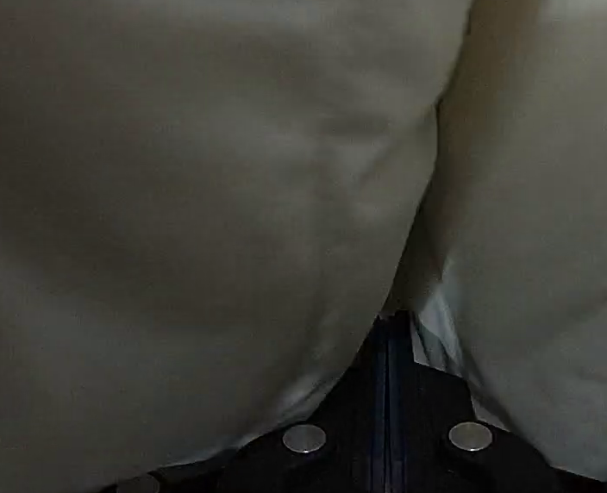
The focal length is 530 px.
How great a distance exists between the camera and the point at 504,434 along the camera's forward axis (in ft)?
0.261

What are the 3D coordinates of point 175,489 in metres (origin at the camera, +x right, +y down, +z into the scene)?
(-0.022, 0.039, 0.079)

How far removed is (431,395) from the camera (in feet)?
0.312

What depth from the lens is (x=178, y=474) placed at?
0.270 ft

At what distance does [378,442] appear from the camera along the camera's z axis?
0.088 m

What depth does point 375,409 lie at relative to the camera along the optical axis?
95 millimetres

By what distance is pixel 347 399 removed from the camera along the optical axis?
9.8cm

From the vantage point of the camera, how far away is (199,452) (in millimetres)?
85

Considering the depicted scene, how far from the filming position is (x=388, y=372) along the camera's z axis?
102mm

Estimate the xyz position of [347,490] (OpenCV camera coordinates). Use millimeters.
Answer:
(6, 39, 80)

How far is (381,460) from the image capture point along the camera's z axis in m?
0.085

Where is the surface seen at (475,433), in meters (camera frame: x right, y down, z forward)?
(0.027, 0.031, 0.081)
